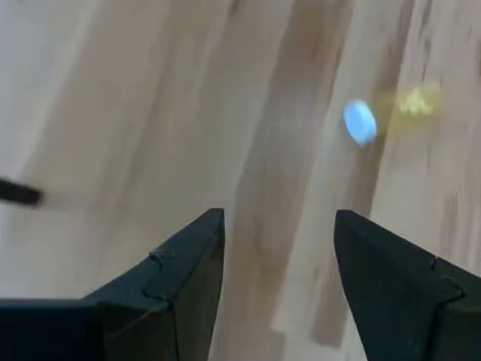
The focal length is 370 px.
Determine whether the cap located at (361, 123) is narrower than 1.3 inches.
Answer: Yes
